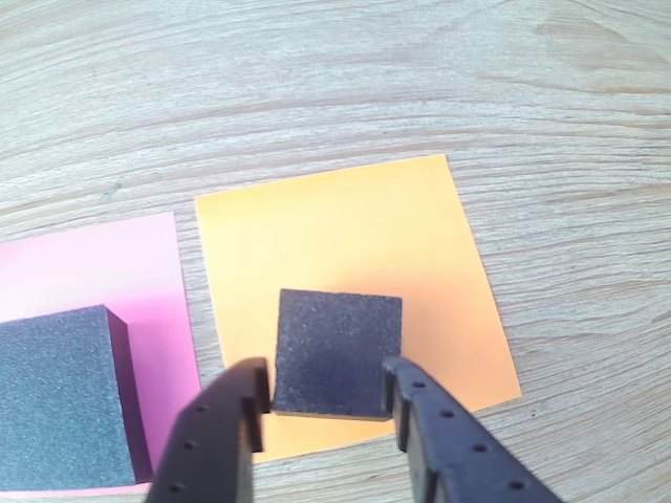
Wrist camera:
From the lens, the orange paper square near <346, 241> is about 20cm away.
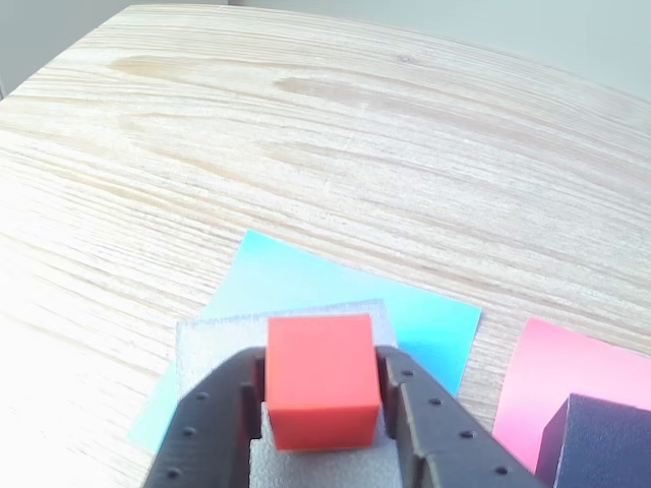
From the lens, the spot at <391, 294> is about 24cm away.
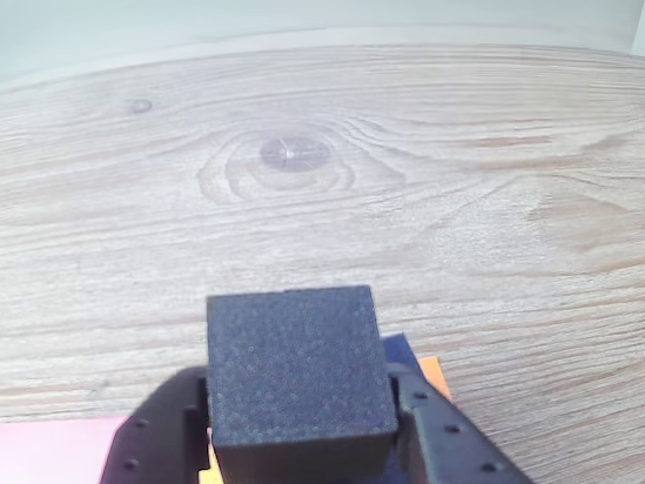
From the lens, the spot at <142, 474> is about 8cm away.
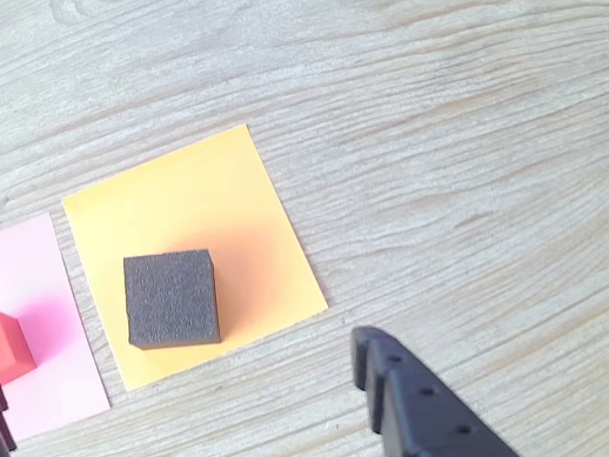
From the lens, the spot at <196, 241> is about 35cm away.
